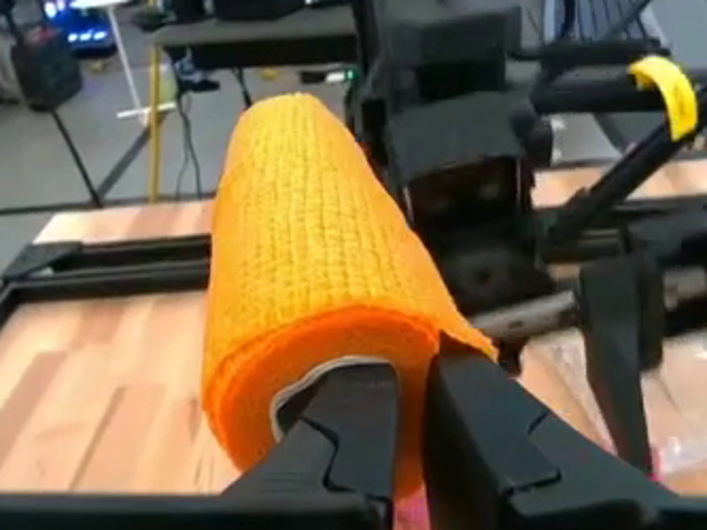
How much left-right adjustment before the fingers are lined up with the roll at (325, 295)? Left: 0.012 meters.
